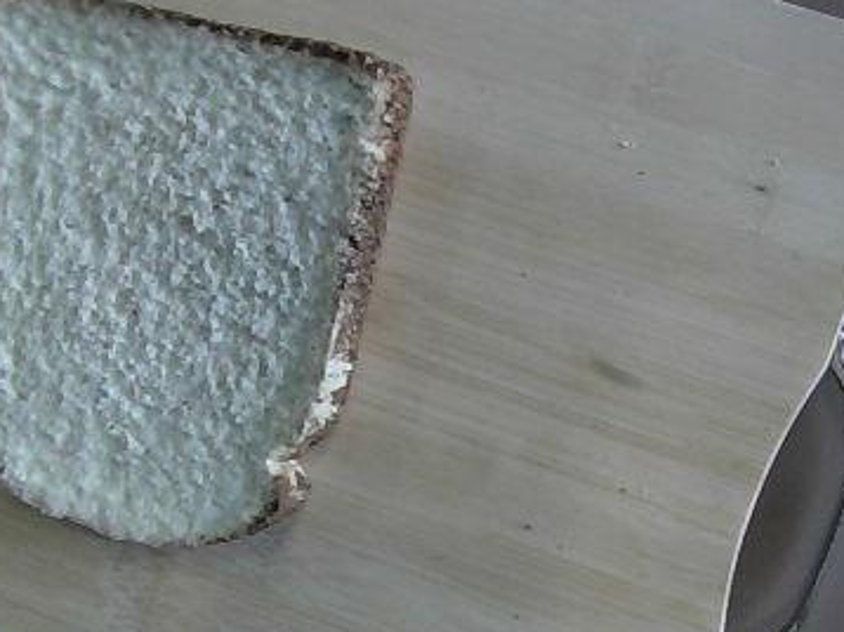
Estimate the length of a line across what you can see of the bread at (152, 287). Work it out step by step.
Physical span ≈ 14.7 cm
Edges: (101, 537), (207, 22)
Apparent span = √((207 - 101)² + (537 - 22)²) = 526 px
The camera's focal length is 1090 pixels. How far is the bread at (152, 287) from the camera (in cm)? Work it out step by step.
Depth = focal length × physical span / apparent span = 1090 × 14.7 / 526 = 30.5 cm
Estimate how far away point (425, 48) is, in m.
0.286
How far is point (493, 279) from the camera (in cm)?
29.1
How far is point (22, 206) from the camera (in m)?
0.300
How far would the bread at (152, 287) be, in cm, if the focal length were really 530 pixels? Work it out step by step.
Depth = focal length × physical span / apparent span = 530 × 14.7 / 526 = 14.8 cm
